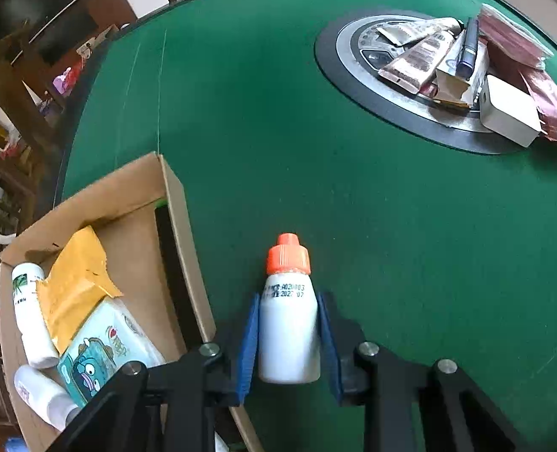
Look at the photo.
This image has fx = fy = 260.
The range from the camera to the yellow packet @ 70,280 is one hundred twenty-five millimetres.
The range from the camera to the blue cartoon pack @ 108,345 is one hundred sixteen millimetres.
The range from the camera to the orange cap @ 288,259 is one hundred twenty millimetres.
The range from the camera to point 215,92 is two hundred two millimetres.
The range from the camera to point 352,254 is one hundred thirty-five millimetres.
